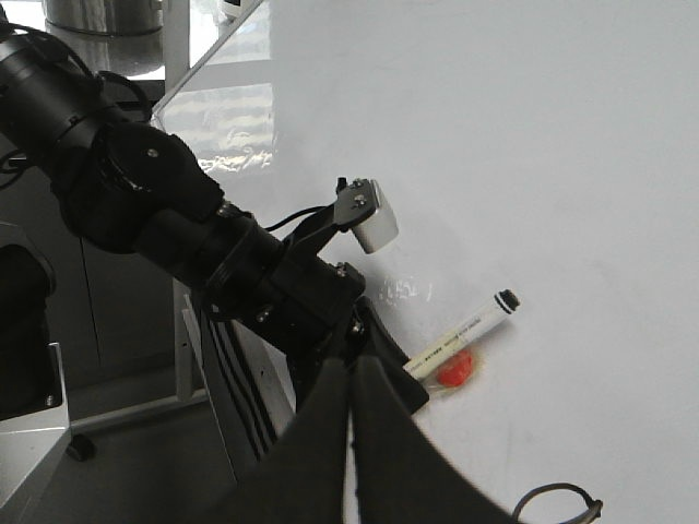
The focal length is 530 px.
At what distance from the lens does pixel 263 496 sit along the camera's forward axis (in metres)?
0.065

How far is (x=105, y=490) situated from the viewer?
1253mm

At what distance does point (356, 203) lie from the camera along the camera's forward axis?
1.041 feet

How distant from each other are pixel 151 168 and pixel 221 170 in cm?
34.4

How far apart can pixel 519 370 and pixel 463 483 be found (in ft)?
0.955

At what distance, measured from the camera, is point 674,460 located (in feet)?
0.914

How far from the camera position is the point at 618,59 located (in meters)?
0.386

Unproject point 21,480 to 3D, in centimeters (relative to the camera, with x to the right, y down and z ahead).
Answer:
(-30.1, 20.9, 48.7)

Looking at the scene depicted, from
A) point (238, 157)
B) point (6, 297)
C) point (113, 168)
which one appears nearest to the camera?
point (113, 168)

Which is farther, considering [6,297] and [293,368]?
[6,297]

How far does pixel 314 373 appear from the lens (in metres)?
0.331

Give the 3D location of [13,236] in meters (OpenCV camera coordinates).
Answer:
(-0.293, -0.012, 0.465)

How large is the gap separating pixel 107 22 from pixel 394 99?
2.980 feet

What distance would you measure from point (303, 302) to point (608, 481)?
19.6 centimetres

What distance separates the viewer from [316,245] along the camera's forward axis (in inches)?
13.02

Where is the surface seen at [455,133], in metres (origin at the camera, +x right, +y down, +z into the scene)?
(0.085, -0.098, 0.448)

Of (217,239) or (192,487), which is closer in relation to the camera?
(217,239)

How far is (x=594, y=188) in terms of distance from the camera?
361 mm

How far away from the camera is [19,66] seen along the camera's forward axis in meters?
0.299

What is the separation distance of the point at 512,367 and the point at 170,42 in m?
0.788

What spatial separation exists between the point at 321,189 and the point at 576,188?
0.241 m

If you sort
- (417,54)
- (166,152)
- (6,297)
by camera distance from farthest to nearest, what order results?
(417,54)
(6,297)
(166,152)
